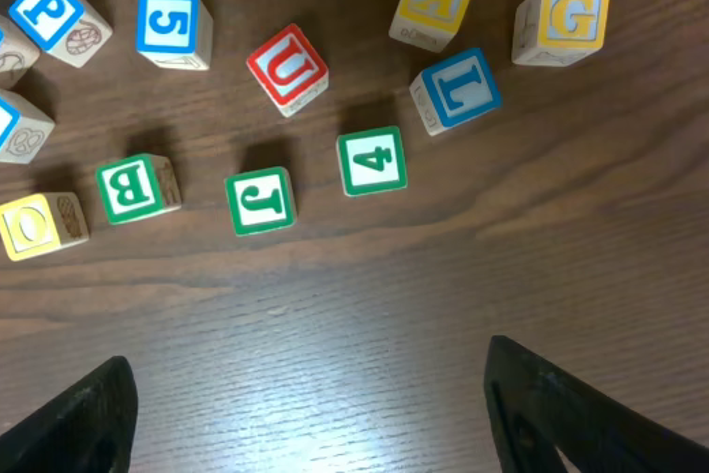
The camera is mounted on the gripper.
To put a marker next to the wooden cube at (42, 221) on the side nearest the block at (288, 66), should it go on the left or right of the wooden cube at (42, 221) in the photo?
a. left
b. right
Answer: b. right
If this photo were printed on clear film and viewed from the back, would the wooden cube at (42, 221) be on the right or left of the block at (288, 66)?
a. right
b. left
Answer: a. right
